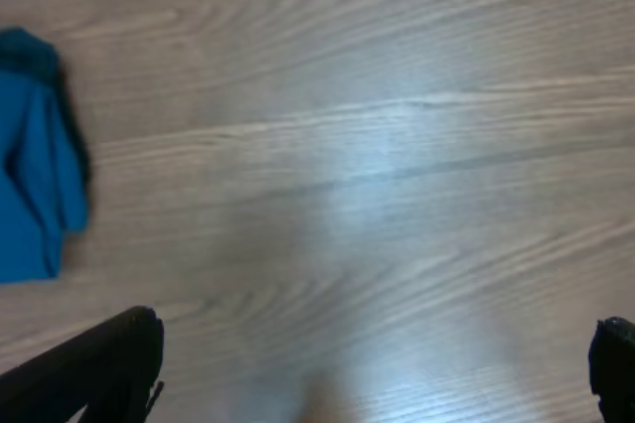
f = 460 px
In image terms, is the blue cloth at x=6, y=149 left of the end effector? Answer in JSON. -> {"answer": true}
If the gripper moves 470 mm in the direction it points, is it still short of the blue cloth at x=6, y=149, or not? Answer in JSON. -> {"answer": false}
